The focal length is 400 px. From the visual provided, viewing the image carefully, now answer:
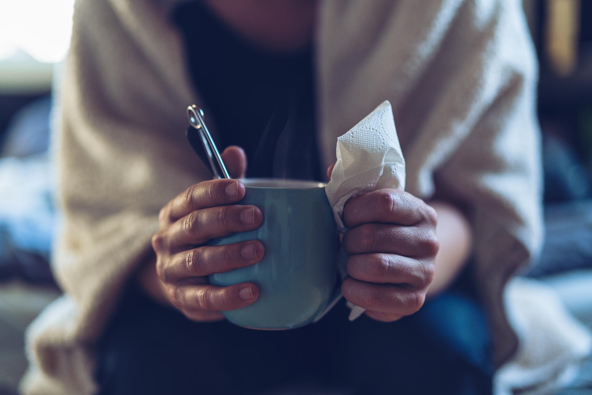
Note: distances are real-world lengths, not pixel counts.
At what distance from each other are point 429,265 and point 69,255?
0.52 metres

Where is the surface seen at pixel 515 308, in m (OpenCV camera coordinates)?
(0.34, 0.17, 0.63)

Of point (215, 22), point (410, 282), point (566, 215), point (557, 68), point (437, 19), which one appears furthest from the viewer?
point (557, 68)

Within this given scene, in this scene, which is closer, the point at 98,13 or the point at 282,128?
the point at 282,128

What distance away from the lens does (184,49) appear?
55 cm

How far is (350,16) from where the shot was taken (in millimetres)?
509

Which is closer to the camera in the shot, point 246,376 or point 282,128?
point 282,128

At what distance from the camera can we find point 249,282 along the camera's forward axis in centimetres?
26

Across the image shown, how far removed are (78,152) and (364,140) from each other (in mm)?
490

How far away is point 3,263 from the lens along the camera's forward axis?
0.94 m

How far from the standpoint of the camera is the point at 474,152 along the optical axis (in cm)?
53

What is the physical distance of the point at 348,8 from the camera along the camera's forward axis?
1.70 feet

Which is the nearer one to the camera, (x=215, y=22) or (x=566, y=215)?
(x=215, y=22)

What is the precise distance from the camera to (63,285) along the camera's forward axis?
2.02ft

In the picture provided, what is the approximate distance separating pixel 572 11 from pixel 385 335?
1615 mm

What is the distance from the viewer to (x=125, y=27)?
20.8 inches

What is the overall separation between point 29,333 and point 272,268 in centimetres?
51

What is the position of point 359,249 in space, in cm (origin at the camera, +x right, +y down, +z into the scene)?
(4, 3, 25)

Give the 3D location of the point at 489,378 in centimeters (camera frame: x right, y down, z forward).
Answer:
(22, 21, 46)

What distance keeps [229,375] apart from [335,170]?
34cm

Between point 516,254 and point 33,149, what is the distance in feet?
5.74

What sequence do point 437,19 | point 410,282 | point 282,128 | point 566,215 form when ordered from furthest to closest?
1. point 566,215
2. point 437,19
3. point 282,128
4. point 410,282

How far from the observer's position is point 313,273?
26cm
